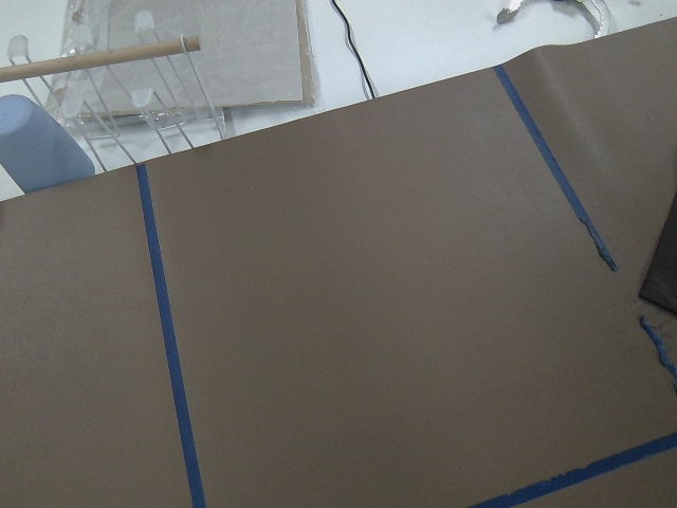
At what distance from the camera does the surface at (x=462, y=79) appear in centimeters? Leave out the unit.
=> 54.0
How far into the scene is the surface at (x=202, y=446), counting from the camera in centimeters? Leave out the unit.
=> 40.6
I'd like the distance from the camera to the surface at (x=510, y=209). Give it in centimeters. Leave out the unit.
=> 48.0
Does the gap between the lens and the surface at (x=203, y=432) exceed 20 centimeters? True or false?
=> true
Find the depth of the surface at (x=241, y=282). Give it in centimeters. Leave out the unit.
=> 46.0
